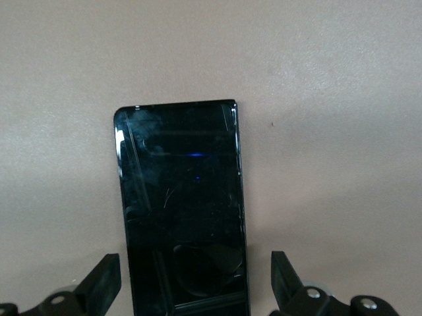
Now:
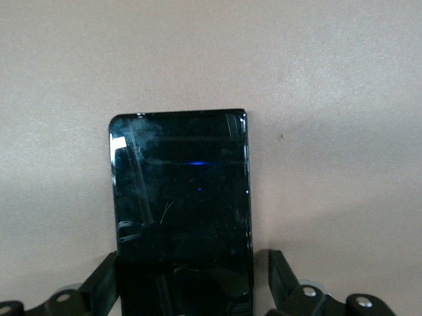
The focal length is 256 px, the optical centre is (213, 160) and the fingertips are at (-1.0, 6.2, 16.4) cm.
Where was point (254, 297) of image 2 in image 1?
[249, 279]
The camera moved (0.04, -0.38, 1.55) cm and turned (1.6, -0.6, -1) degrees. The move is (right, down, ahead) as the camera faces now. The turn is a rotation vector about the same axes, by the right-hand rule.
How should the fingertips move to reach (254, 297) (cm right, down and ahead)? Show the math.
Same point in image 1: (249, 279)
Lens distortion: small
Without the rotation = (249, 279) rotated by (-1.6, 0.6, 1) degrees = (250, 289)
Parallax in y = 289 - 297 = -8 px, too small to triangulate
Estimated depth ≈ 14.5 cm
Right of the camera = (x - centre x) * depth / focal length = (254 - 213) * 14.5 / 256 = 2.3 cm
Down from the camera = (y - centre y) * depth / focal length = (297 - 160) * 14.5 / 256 = 7.8 cm
From the fingertips = (right, down, depth) - fingertips = (2.3, 7.8, 14.5) - (-1.0, 6.2, 16.4) = (3.3, 1.6, -1.9) cm
Would closing now pinch that exact spot? maybe
